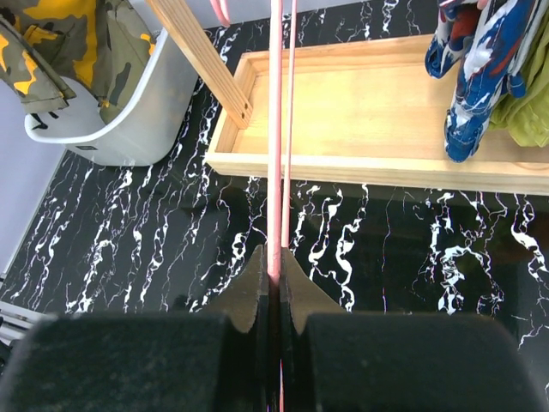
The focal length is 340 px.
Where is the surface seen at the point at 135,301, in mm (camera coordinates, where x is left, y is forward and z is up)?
(243, 571, -157)

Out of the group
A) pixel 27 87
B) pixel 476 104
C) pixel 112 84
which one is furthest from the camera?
pixel 112 84

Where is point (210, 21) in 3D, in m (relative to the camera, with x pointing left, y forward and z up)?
(0.159, 0.786, 0.445)

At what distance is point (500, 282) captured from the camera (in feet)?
1.308

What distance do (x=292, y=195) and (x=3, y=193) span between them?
0.701 metres

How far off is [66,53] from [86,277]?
401 mm

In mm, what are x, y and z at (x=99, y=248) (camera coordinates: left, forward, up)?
(346, 649, -76)

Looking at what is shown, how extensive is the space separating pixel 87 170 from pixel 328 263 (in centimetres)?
60.0

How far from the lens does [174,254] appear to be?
1.909ft

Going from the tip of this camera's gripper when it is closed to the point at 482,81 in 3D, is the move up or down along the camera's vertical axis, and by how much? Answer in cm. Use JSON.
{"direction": "up", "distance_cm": 12.0}

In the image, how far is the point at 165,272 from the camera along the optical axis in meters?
0.574

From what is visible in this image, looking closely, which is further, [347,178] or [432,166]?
[347,178]

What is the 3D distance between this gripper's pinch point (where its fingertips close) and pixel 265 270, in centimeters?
3.5

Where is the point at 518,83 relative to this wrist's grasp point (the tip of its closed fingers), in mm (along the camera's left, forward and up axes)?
(-200, 124, 123)

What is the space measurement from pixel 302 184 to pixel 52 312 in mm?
527

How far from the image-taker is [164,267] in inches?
22.78

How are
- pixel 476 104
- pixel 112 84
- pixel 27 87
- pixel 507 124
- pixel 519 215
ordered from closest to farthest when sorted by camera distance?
pixel 476 104 < pixel 507 124 < pixel 519 215 < pixel 27 87 < pixel 112 84

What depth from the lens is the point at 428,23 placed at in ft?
1.917

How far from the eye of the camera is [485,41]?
23.1cm

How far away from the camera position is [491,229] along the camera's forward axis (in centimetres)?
42.4

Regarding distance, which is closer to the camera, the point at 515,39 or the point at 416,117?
the point at 515,39

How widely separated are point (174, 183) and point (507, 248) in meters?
0.546

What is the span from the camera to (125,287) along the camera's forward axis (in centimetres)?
59.0

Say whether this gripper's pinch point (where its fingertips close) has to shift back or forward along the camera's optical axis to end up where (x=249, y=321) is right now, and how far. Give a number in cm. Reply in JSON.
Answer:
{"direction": "back", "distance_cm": 7.7}

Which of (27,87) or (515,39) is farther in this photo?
(27,87)

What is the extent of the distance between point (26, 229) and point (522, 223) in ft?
3.082

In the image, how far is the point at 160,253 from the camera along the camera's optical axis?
59.2cm
